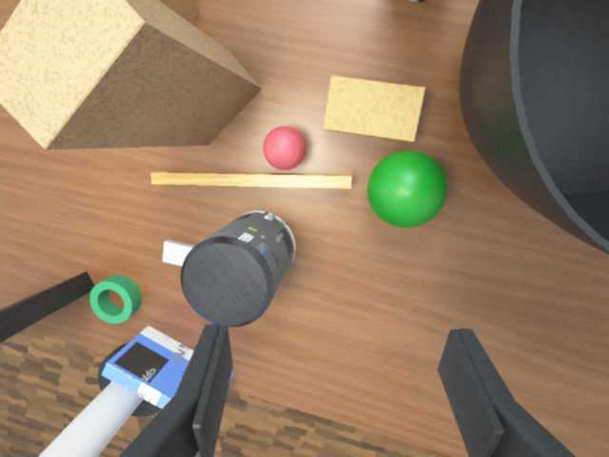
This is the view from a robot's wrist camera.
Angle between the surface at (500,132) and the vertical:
3 degrees
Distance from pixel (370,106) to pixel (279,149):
8.4 cm
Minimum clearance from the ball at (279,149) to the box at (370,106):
2.0 cm
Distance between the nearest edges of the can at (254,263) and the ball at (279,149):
4.7 cm
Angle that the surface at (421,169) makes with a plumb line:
52 degrees
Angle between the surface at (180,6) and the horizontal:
90 degrees
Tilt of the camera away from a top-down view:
16 degrees
